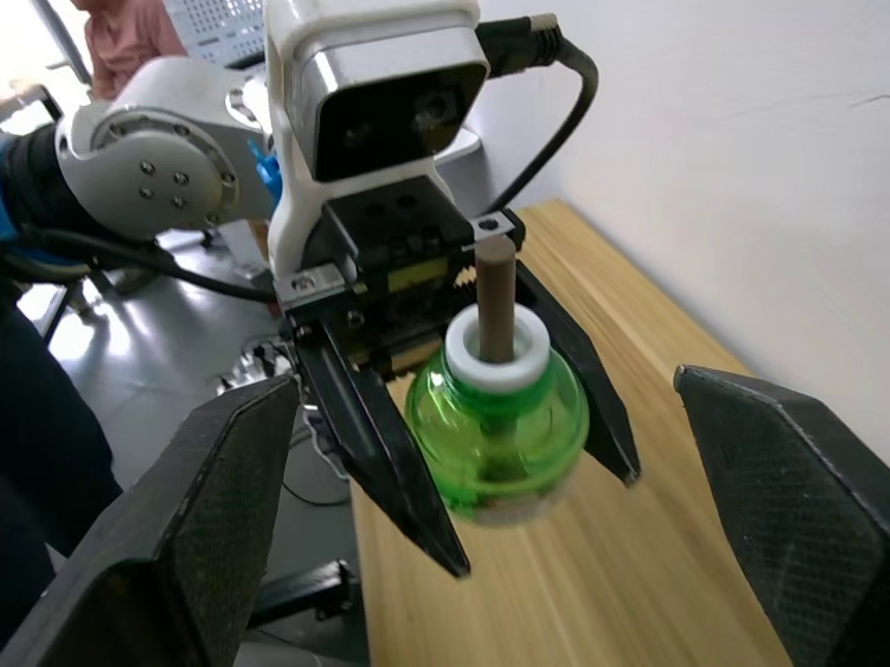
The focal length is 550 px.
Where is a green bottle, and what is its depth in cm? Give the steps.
Location: (498, 430)
Edge pixels: (452, 322), (544, 506)
Apparent size = √((544 - 452)² + (506 - 322)²) = 206 px
Real size ≈ 4.9 cm
Distance = focal length × real size / apparent size = 550 × 4.9 / 206 = 13.1 cm
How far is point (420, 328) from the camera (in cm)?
17.7
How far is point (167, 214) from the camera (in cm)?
22.8
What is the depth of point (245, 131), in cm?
20.5
